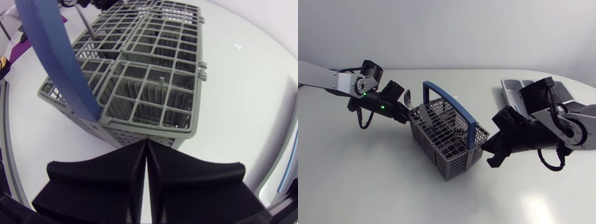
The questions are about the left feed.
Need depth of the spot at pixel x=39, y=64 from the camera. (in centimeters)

Approximately 31.9cm.

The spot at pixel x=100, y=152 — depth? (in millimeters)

It's about 201mm away.

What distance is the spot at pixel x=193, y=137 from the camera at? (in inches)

Close to 8.0in.

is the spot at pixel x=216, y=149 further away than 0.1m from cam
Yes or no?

Yes.

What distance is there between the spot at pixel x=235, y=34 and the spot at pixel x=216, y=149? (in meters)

Close to 0.365m.

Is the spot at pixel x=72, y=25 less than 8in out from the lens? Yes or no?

No.

